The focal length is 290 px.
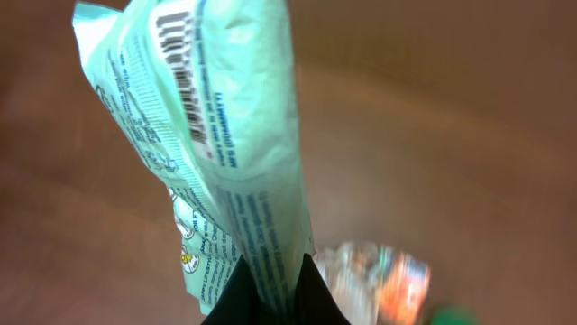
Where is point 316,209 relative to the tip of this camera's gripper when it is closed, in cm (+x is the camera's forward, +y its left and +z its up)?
(38.2, -5.1, -4.4)

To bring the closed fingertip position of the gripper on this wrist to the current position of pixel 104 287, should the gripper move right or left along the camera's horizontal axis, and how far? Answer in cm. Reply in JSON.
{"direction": "left", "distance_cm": 26.9}

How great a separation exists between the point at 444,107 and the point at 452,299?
1.087 feet

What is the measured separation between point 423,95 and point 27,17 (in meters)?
0.809

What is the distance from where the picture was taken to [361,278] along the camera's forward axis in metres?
0.442

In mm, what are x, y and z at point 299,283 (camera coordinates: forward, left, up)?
(72, -3, -30)

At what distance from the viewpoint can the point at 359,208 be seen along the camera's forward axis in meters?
0.480

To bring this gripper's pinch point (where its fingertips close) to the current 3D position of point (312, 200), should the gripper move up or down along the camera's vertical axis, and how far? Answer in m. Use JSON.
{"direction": "down", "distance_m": 0.031}

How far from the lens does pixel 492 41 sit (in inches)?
23.82

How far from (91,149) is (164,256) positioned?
23.1cm

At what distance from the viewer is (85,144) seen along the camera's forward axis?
50.4 centimetres

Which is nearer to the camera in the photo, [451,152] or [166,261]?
[166,261]

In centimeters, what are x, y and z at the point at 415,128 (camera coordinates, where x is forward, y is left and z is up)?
(53.4, -23.7, 5.9)

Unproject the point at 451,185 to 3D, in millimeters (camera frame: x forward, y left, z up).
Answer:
(498, -283, -42)

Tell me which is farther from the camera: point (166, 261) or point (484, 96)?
point (484, 96)

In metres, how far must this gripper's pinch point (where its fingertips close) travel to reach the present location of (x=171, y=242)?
0.410

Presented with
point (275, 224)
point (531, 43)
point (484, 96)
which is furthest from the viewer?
point (531, 43)

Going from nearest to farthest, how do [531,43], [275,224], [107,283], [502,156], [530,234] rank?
[275,224] < [107,283] < [530,234] < [502,156] < [531,43]

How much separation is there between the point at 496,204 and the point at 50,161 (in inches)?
29.82

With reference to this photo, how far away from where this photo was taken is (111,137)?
20.10 inches

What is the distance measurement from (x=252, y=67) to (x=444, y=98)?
584 millimetres

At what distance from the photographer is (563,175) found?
20.06 inches

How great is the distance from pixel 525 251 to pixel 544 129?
0.237 m

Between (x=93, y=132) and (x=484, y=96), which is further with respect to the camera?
(x=484, y=96)

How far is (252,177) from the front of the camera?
6.6 cm

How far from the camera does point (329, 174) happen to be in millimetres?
499

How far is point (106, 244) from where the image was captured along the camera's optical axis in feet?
1.476
